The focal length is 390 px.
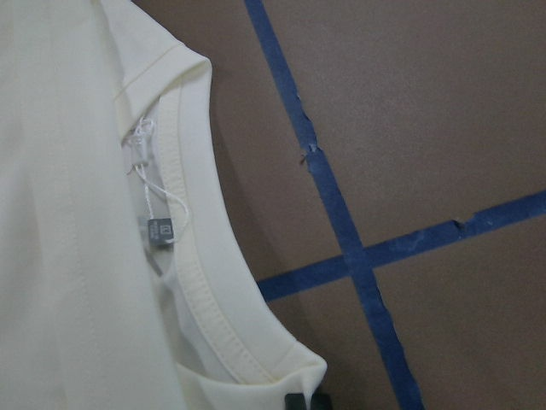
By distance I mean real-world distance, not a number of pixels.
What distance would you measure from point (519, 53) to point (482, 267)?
0.394ft

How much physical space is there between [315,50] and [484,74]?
8.9 centimetres

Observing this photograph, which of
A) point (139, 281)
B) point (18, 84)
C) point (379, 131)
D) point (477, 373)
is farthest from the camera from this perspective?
point (18, 84)

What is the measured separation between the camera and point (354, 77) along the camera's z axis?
0.690 ft

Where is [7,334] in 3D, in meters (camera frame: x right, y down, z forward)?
(-0.118, 0.058, 0.174)

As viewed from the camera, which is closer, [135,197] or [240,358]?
[240,358]

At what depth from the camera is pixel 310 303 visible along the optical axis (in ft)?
0.56

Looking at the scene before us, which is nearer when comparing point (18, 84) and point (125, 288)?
point (125, 288)

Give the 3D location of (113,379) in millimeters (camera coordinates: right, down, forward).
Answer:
(-65, 71, 159)

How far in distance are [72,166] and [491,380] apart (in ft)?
0.69

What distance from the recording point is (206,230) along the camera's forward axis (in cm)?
18.2

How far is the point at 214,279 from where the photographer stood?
173 millimetres

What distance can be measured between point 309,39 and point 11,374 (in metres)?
0.22

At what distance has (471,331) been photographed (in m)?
0.16

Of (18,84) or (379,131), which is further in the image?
(18,84)

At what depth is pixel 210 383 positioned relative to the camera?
0.524 feet

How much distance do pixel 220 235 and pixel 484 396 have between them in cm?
12.4

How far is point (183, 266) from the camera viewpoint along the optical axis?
177 millimetres

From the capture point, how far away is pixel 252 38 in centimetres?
22.6

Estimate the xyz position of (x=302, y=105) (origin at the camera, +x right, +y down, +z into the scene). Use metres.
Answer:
(0.015, -0.051, 0.206)

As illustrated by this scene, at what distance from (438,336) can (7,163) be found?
225 millimetres

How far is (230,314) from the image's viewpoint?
0.549 feet

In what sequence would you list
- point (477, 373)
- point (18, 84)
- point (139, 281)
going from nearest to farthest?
point (477, 373), point (139, 281), point (18, 84)
